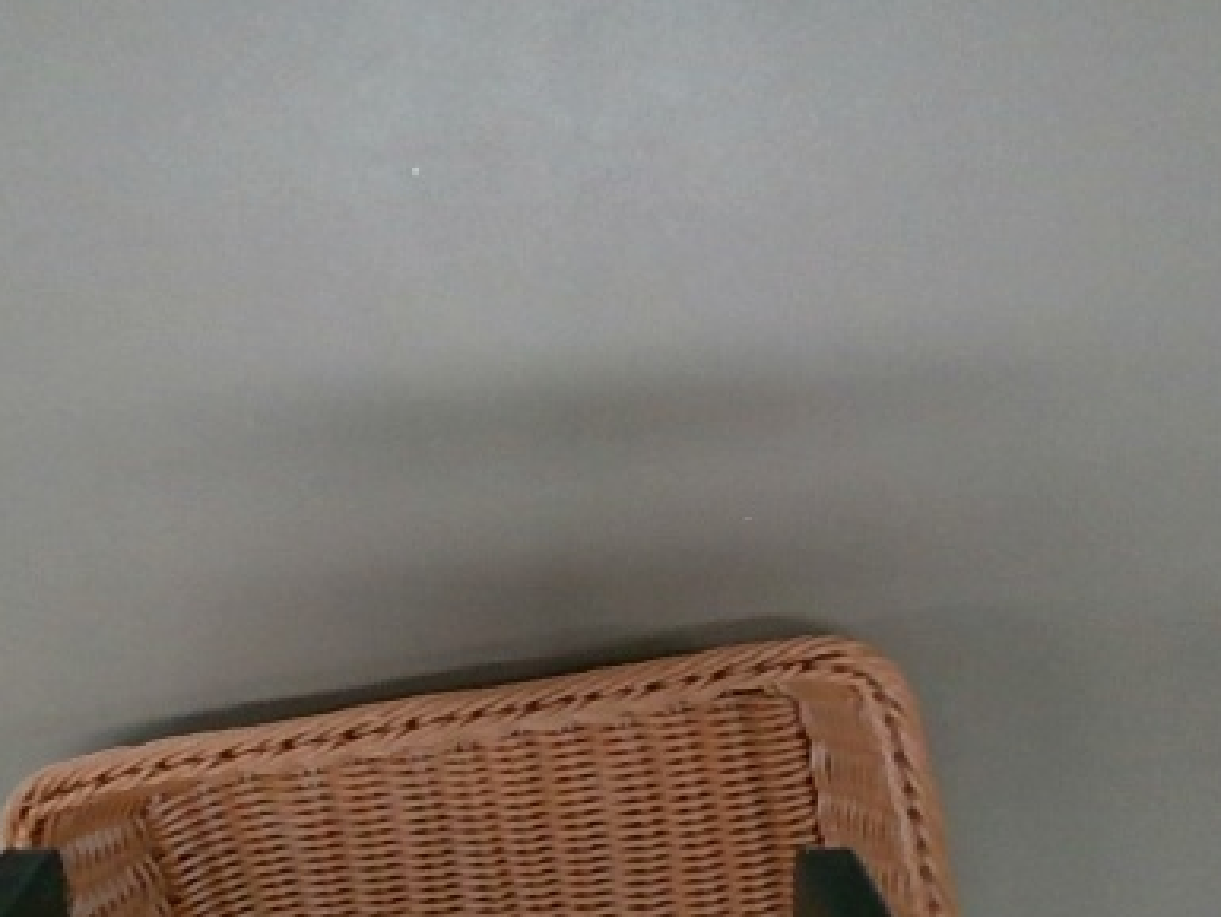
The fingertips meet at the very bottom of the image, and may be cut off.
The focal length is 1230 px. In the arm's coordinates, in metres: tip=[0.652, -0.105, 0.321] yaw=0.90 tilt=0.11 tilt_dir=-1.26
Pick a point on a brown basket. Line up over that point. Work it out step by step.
Brown basket: pixel (914, 810)
Going straight down, the gripper lands at: (536, 420)
Error right in the picture ≈ 0.136 m
Error up in the picture ≈ -0.131 m
Picture right, in the arm's axes = (cos(yaw), sin(yaw)) = (cos(0.90), sin(0.90)) = (0.622, 0.783)
Picture up, in the arm's axes = (-sin(yaw), cos(yaw)) = (-0.783, 0.622)
Move = error right · picture right + error up · picture up = 0.136 · (0.622, 0.783) + (-0.131) · (-0.783, 0.622) = (0.187, 0.025) m
Target = tip + move = (0.652, -0.105) + (0.187, 0.025) = (0.839, -0.080) m
Distance to move = √(0.187² + 0.025²) = 0.189 m
Already lined up (within 0.02 m)? 0.189 ≥ 0.02, so no
